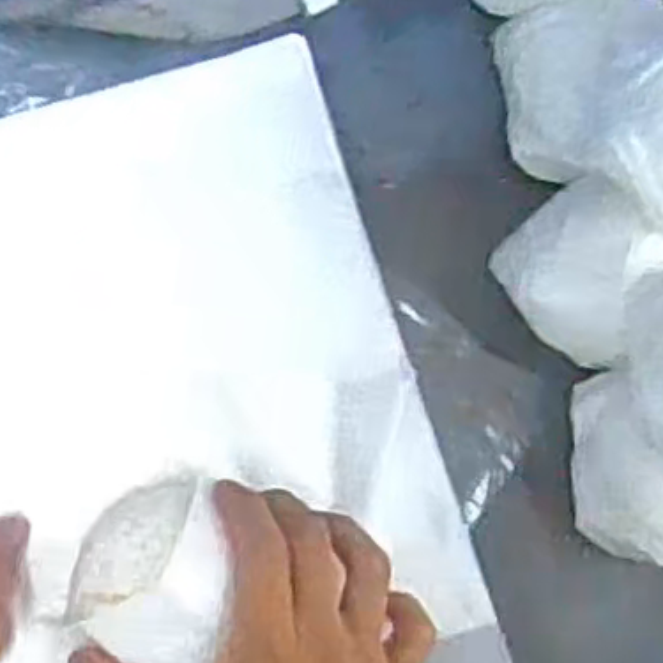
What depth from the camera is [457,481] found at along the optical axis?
494 millimetres

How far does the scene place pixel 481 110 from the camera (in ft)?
1.728

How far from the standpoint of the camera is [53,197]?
0.506 m

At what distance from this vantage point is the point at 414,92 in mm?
526

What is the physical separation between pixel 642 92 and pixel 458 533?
188 millimetres

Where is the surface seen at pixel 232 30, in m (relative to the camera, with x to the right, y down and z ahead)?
(-0.044, -0.133, 0.514)

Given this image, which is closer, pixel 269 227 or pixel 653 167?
pixel 653 167

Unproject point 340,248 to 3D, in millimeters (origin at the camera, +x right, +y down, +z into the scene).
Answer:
(4, -36, 502)

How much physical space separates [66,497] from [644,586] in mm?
250

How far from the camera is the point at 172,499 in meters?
0.452

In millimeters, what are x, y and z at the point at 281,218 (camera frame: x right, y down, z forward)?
(-22, -49, 509)

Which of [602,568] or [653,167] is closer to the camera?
[653,167]

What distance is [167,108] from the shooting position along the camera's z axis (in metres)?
0.514

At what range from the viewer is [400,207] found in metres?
0.518

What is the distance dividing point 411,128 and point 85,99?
145mm

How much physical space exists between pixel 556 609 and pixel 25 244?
27.8cm

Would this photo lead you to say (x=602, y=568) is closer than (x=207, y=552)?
No

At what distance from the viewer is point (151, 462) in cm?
49.9

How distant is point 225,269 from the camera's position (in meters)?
0.510

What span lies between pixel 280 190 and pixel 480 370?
0.384 feet

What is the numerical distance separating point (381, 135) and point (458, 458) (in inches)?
5.78
